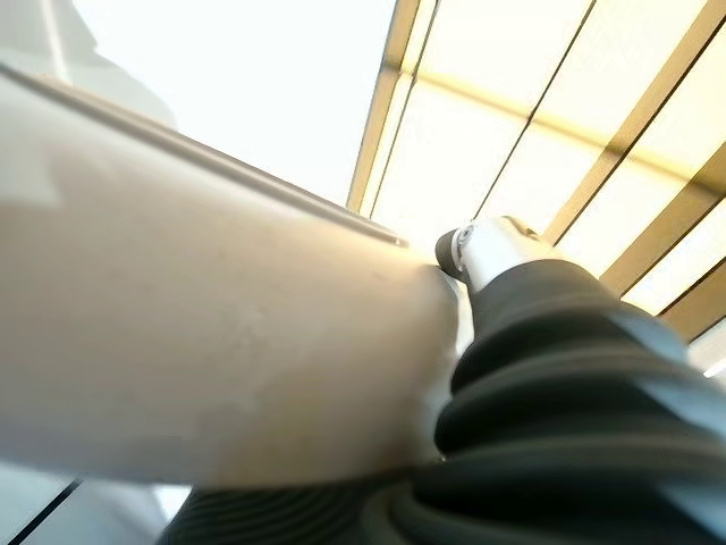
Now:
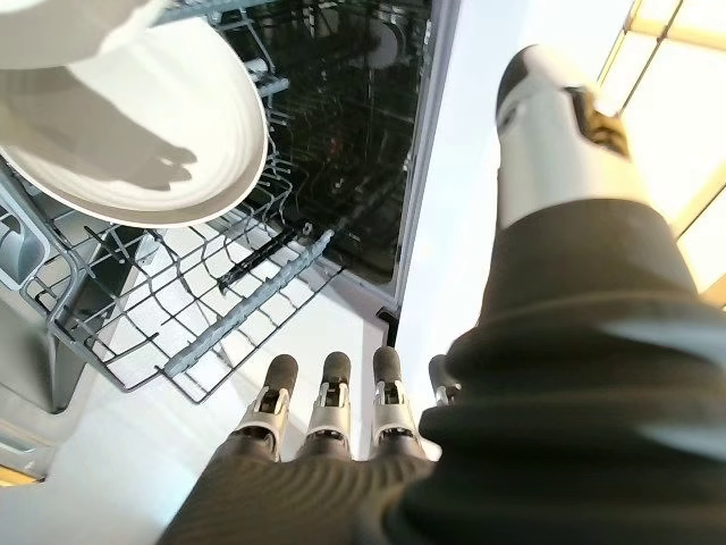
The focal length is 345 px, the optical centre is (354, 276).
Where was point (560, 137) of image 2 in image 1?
moved
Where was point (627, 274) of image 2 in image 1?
on the gripper
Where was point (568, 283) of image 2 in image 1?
on the gripper
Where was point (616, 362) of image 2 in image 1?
on the gripper
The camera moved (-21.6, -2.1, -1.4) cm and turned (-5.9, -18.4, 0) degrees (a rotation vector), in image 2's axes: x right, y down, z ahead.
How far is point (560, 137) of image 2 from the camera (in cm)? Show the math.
Match in image 1: it moved, so can't triangulate
Depth by eye ≈ 7.3 cm
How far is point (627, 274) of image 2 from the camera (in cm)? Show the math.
Match in image 1: it moves with the camera, so can't triangulate
Depth by eye ≈ 5.2 cm
